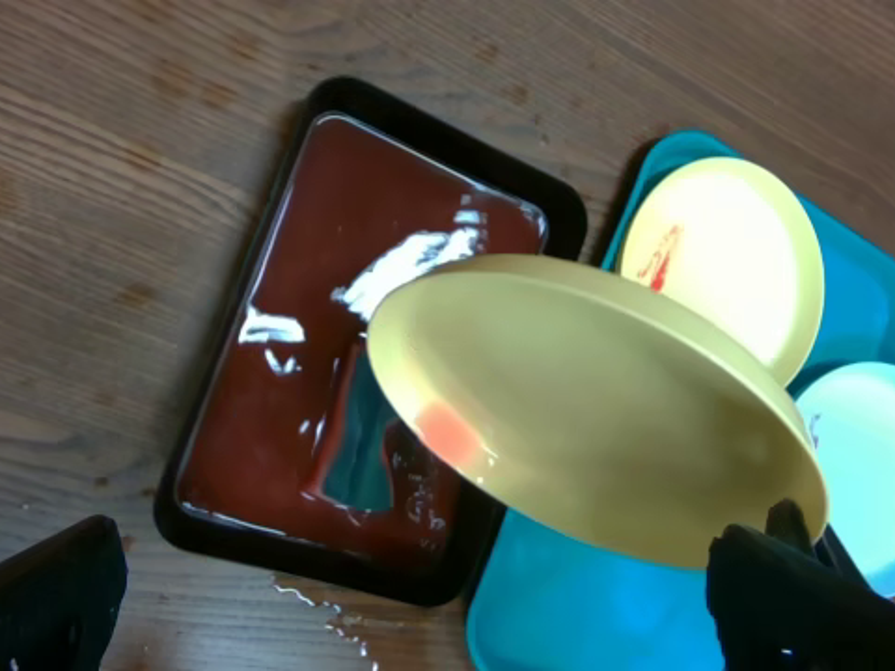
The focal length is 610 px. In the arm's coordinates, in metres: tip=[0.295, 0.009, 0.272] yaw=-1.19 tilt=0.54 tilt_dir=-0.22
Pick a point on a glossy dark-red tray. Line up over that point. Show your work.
Glossy dark-red tray: pixel (302, 355)
Where the gripper would land: (264, 386)
Error right in the image ≈ 0.022 m
Error up in the image ≈ 0.018 m
Image right, in the arm's axes = (cos(yaw), sin(yaw)) = (cos(-1.19), sin(-1.19)) = (0.372, -0.928)
Image up, in the arm's axes = (-sin(yaw), cos(yaw)) = (0.928, 0.372)
Move = error right · image right + error up · image up = 0.022 · (0.372, -0.928) + 0.018 · (0.928, 0.372) = (0.025, -0.014) m
Goal = tip + move = (0.295, 0.009) + (0.025, -0.014) = (0.320, -0.005) m
Length of the move = √(0.025² + (-0.014)²) = 0.029 m
Lined up before moving (within 0.02 m)? 0.029 ≥ 0.02, so no
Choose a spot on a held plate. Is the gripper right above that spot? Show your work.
Held plate: pixel (603, 429)
Where the gripper would land: (264, 386)
Error right in the image ≈ 0.130 m
Error up in the image ≈ -0.008 m
Image right, in the arm's axes = (cos(yaw), sin(yaw)) = (cos(-1.19), sin(-1.19)) = (0.372, -0.928)
Image up, in the arm's axes = (-sin(yaw), cos(yaw)) = (0.928, 0.372)
Move = error right · image right + error up · image up = 0.130 · (0.372, -0.928) + (-0.008) · (0.928, 0.372) = (0.041, -0.124) m
Goal = tip + move = (0.295, 0.009) + (0.041, -0.124) = (0.336, -0.115) m
Length of the move = √(0.041² + (-0.124)²) = 0.131 m
Lined up (within 0.02 m)? 0.131 ≥ 0.02, so no
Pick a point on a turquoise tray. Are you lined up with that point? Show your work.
Turquoise tray: pixel (584, 616)
Where the gripper would land: (264, 386)
Error right in the image ≈ 0.222 m
Error up in the image ≈ -0.170 m
Image right, in the arm's axes = (cos(yaw), sin(yaw)) = (cos(-1.19), sin(-1.19)) = (0.372, -0.928)
Image up, in the arm's axes = (-sin(yaw), cos(yaw)) = (0.928, 0.372)
Move = error right · image right + error up · image up = 0.222 · (0.372, -0.928) + (-0.170) · (0.928, 0.372) = (-0.075, -0.269) m
Goal = tip + move = (0.295, 0.009) + (-0.075, -0.269) = (0.220, -0.260) m
Length of the move = √((-0.075)² + (-0.269)²) = 0.279 m
Lined up (within 0.02 m)? 0.279 ≥ 0.02, so no
